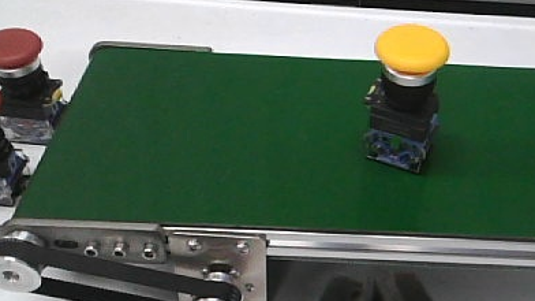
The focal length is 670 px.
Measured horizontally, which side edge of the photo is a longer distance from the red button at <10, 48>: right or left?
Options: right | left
right
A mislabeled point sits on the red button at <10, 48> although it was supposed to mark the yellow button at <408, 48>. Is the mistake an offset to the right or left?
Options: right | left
left
